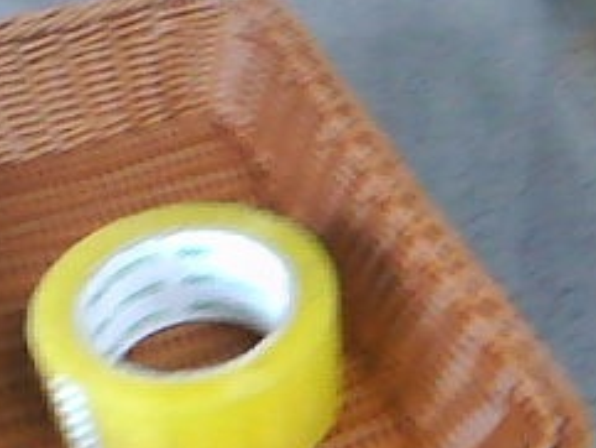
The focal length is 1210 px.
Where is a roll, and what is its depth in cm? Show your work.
Pixel: (199, 434)
Opposite edges: (30, 352), (340, 352)
Apparent span = 340 - 30 = 310 px
True span: about 10.8 cm
Distance = focal length * true span / apparent span = 1210 * 10.8 / 310 = 42.2 cm
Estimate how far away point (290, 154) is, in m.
0.54
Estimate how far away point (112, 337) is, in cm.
44.7
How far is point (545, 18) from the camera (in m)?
0.67
